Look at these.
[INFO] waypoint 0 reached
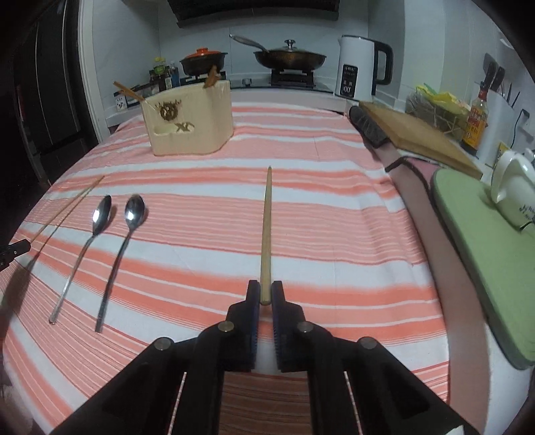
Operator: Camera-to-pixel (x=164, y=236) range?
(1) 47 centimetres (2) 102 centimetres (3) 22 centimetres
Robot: (3) 22 centimetres
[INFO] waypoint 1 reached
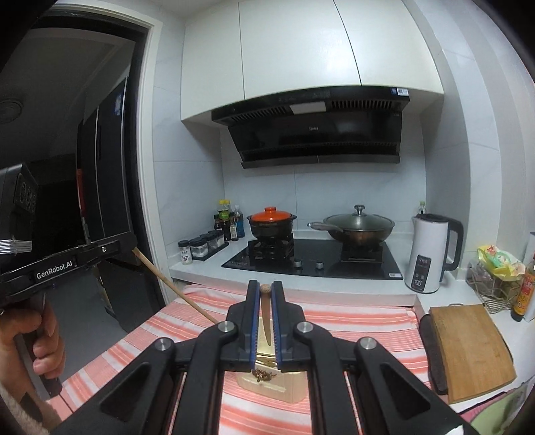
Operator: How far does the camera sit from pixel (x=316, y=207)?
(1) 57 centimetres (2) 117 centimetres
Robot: (2) 117 centimetres
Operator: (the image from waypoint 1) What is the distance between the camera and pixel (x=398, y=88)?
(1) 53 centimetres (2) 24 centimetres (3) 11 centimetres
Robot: (1) 53 centimetres
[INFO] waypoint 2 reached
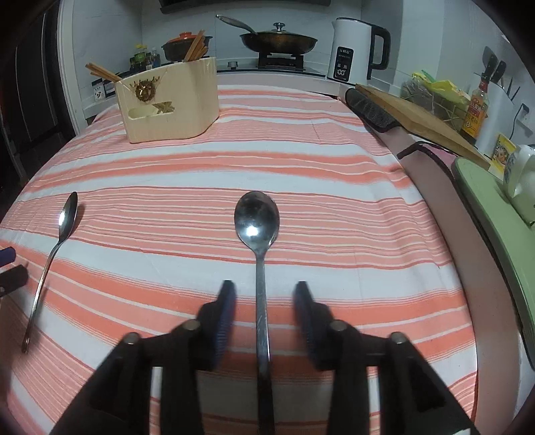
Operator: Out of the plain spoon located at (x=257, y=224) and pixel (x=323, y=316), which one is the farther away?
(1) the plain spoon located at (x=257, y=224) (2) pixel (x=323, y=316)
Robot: (1) the plain spoon located at (x=257, y=224)
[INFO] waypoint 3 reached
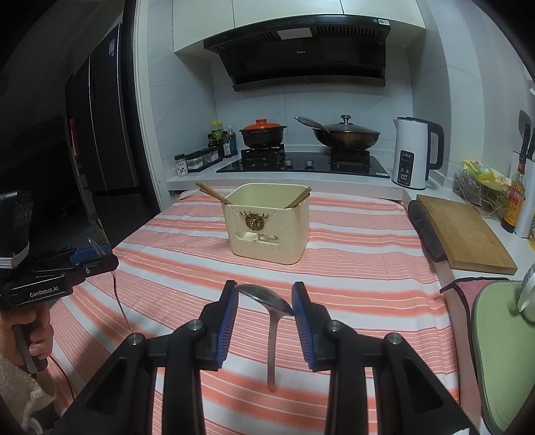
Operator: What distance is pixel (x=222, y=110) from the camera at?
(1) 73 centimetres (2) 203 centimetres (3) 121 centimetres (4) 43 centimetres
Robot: (3) 121 centimetres
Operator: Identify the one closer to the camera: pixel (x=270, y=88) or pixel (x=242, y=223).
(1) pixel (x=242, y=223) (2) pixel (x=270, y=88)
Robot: (1) pixel (x=242, y=223)
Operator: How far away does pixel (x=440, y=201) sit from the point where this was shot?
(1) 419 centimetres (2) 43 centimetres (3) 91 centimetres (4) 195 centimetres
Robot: (2) 43 centimetres
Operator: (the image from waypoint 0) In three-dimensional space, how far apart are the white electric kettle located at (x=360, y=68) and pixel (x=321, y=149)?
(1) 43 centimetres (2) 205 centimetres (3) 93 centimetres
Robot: (1) 43 centimetres
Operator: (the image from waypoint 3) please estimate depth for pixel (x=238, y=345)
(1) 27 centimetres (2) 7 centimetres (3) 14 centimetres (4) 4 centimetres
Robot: (1) 27 centimetres
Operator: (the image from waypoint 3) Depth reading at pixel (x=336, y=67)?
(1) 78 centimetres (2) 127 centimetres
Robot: (1) 78 centimetres
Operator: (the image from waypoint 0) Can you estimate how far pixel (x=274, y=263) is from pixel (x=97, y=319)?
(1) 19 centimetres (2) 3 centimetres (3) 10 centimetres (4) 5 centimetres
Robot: (1) 19 centimetres
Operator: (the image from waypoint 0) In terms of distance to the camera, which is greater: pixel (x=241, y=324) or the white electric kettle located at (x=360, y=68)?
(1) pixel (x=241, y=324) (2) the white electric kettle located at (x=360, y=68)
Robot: (2) the white electric kettle located at (x=360, y=68)
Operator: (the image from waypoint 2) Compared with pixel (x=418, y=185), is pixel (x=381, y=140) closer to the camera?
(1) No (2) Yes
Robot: (1) No
